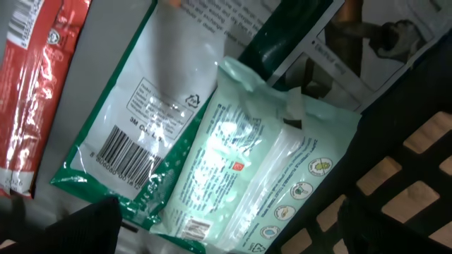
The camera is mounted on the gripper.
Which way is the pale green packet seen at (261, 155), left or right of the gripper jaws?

right

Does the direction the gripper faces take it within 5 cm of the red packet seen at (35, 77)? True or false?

false

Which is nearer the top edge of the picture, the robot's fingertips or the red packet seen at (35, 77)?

the red packet seen at (35, 77)

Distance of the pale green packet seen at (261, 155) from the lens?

about 11.8 cm

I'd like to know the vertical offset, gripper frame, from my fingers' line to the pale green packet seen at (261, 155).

0.7 cm up

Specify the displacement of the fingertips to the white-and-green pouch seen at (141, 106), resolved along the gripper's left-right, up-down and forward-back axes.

4.9 cm left; 2.5 cm up; 5.4 cm forward

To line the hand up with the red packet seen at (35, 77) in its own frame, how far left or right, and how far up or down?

10.7 cm left; 4.1 cm up

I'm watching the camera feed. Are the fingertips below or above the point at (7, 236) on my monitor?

above

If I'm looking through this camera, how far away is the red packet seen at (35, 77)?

about 12.7 cm

